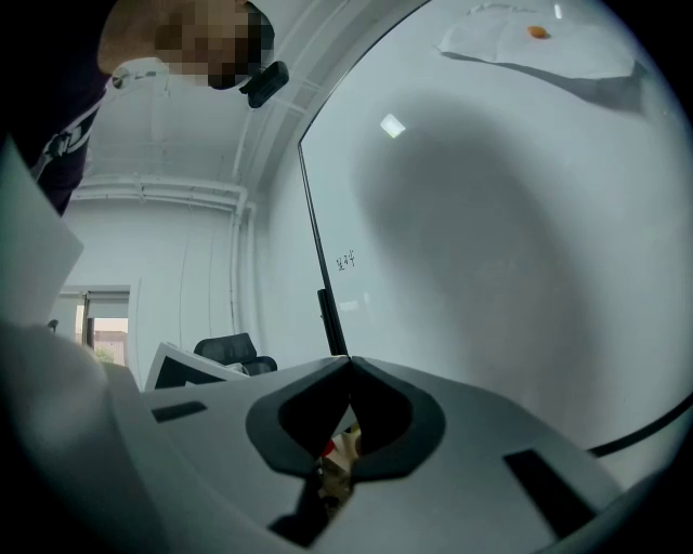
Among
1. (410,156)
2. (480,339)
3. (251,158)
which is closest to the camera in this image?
(480,339)

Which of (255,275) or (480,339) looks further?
(255,275)

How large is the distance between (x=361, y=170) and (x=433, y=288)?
233 mm

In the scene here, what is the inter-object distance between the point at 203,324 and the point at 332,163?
1.839m

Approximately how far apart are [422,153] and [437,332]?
0.743ft

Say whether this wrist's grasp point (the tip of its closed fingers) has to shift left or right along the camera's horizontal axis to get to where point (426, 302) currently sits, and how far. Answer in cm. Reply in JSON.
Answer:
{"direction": "right", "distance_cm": 9.8}

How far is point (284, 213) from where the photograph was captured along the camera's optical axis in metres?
1.601

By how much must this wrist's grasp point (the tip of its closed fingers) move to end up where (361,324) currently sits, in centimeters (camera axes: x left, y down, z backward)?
(-2.8, 2.3, -15.3)

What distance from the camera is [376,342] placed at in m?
0.234

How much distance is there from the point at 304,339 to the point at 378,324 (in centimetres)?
107.6

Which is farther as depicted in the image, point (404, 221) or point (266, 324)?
point (266, 324)

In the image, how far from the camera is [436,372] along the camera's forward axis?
163 mm

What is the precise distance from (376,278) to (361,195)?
0.145 m

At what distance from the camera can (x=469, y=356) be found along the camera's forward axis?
0.138 meters

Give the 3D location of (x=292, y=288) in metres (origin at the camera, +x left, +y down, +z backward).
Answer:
(0.467, 0.094, -1.338)

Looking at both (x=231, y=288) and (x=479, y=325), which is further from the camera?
(x=231, y=288)

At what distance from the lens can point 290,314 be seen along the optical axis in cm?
137.0

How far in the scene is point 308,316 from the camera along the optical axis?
1.122 meters

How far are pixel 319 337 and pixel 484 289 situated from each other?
3.279 ft

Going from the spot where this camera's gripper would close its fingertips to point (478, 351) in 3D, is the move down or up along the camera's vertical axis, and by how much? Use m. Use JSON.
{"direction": "down", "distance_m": 0.022}

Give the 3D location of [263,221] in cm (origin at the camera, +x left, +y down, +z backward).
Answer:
(125.3, -83.1, -219.8)

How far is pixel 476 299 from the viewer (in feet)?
0.450

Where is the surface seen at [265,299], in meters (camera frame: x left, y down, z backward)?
(0.950, 0.253, -1.761)

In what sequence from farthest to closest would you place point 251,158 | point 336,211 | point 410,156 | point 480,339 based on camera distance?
point 251,158 > point 336,211 > point 410,156 > point 480,339

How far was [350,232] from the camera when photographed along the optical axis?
281mm

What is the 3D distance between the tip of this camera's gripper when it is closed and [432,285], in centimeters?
13.0

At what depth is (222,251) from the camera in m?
1.662
